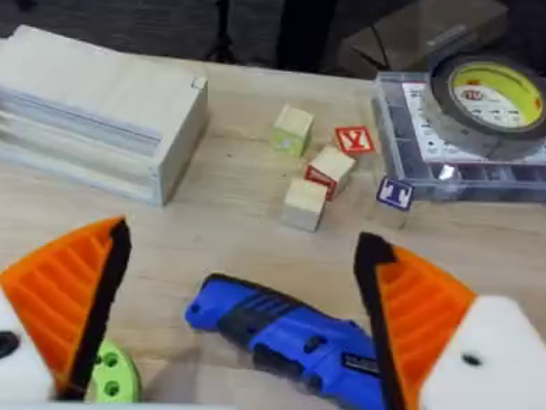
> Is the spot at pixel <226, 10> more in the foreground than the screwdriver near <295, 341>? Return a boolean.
False
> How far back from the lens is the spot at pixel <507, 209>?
Around 47.5 centimetres
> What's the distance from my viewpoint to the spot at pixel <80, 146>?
Around 42.9 centimetres
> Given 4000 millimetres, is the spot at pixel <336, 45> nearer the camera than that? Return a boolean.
True
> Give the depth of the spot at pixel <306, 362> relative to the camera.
Around 33.5 centimetres
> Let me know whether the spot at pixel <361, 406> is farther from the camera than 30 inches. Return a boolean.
False
